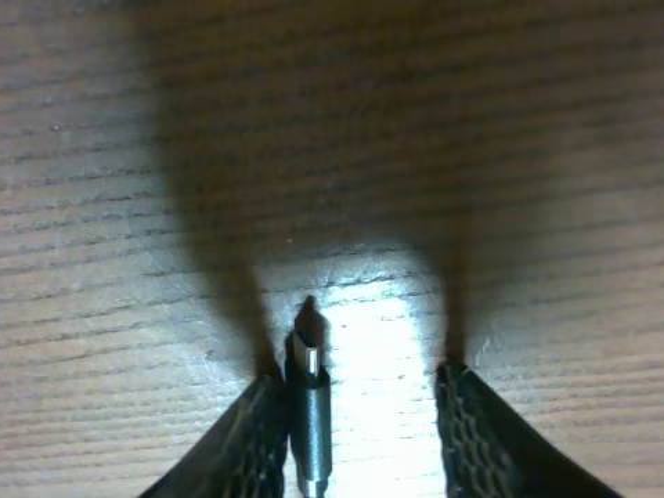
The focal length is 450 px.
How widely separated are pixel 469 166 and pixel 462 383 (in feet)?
0.129

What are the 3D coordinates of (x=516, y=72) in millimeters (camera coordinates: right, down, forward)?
(25, -24, 60)

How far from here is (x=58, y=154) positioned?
0.219 feet

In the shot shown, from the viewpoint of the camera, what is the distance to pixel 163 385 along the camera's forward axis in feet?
0.296

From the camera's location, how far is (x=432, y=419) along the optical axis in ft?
0.313

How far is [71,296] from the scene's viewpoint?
0.260 feet

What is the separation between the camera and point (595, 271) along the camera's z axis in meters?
0.076

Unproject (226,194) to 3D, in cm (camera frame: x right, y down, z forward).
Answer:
(-1.6, -0.8, 7.0)

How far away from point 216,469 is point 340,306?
0.032m

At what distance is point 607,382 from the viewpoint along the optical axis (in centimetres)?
9.0

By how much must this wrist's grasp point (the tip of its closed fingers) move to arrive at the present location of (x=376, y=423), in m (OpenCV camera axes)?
(0.007, 0.003, 0.001)

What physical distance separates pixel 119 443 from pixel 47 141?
0.067 metres

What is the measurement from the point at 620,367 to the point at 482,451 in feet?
0.143

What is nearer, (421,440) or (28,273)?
(28,273)

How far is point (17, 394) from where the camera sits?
0.092 metres

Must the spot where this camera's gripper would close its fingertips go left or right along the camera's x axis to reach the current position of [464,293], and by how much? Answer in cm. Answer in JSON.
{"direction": "right", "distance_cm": 2.1}

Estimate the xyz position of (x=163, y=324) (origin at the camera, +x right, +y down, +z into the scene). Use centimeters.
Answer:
(-3.0, 1.4, 8.2)

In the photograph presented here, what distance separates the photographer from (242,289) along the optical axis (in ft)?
0.257

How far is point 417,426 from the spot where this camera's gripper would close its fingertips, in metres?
0.016

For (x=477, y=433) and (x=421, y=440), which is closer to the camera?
(x=477, y=433)

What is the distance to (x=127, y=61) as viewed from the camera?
0.060 meters

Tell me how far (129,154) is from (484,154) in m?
0.052

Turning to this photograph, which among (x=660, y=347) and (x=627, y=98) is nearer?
(x=627, y=98)
